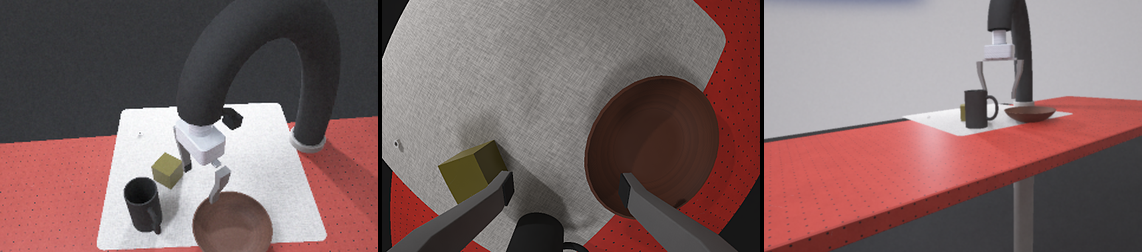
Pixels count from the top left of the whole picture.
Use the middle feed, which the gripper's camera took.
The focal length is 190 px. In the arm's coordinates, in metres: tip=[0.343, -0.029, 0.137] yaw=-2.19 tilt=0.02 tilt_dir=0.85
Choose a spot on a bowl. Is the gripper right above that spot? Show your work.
Bowl: pixel (653, 142)
Going straight down, the gripper lands at: (568, 154)
Error right in the image ≈ 0.097 m
Error up in the image ≈ 0.015 m
Image right, in the arm's axes = (cos(yaw), sin(yaw)) = (cos(-2.19), sin(-2.19)) = (-0.580, -0.814)
Image up, in the arm's axes = (-sin(yaw), cos(yaw)) = (0.814, -0.580)
Move = error right × image right + error up × image up = 0.097 × (-0.580, -0.814) + 0.015 × (0.814, -0.580) = (-0.044, -0.088) m
Target = tip + move = (0.343, -0.029) + (-0.044, -0.088) = (0.299, -0.117) m
Distance to move = √((-0.044)² + (-0.088)²) = 0.098 m
Lined up (within 0.02 m)? 0.098 ≥ 0.02, so no
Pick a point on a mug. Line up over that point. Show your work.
Mug: pixel (540, 246)
Going straight down, the gripper lands at: (568, 154)
Error right in the image ≈ -0.026 m
Error up in the image ≈ -0.085 m
Image right, in the arm's axes = (cos(yaw), sin(yaw)) = (cos(-2.19), sin(-2.19)) = (-0.580, -0.814)
Image up, in the arm's axes = (-sin(yaw), cos(yaw)) = (0.814, -0.580)
Move = error right × image right + error up × image up = -0.026 × (-0.580, -0.814) + (-0.085) × (0.814, -0.580) = (-0.054, 0.070) m
Target = tip + move = (0.343, -0.029) + (-0.054, 0.070) = (0.289, 0.041) m
Distance to move = √((-0.054)² + 0.070²) = 0.088 m
Lined up to begin with (within 0.02 m)? 0.088 ≥ 0.02, so no
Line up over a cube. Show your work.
Cube: pixel (472, 170)
Going straight down, the gripper lands at: (568, 154)
Error right in the image ≈ -0.090 m
Error up in the image ≈ -0.004 m
Image right, in the arm's axes = (cos(yaw), sin(yaw)) = (cos(-2.19), sin(-2.19)) = (-0.580, -0.814)
Image up, in the arm's axes = (-sin(yaw), cos(yaw)) = (0.814, -0.580)
Move = error right × image right + error up × image up = -0.090 × (-0.580, -0.814) + (-0.004) × (0.814, -0.580) = (0.049, 0.076) m
Target = tip + move = (0.343, -0.029) + (0.049, 0.076) = (0.392, 0.047) m
Distance to move = √(0.049² + 0.076²) = 0.090 m
Lined up to begin with (within 0.02 m)? 0.090 ≥ 0.02, so no
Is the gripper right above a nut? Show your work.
Nut: pixel (397, 143)
Going straight down, the gripper lands at: (568, 154)
Error right in the image ≈ -0.263 m
Error up in the image ≈ -0.005 m (measured parallel to the ground, though from here the point appears above the landing spot)
Image right, in the arm's axes = (cos(yaw), sin(yaw)) = (cos(-2.19), sin(-2.19)) = (-0.580, -0.814)
Image up, in the arm's axes = (-sin(yaw), cos(yaw)) = (0.814, -0.580)
Move = error right × image right + error up × image up = -0.263 × (-0.580, -0.814) + (-0.005) × (0.814, -0.580) = (0.148, 0.217) m
Target = tip + move = (0.343, -0.029) + (0.148, 0.217) = (0.491, 0.188) m
Distance to move = √(0.148² + 0.217²) = 0.263 m
Lined up (within 0.02 m)? 0.263 ≥ 0.02, so no
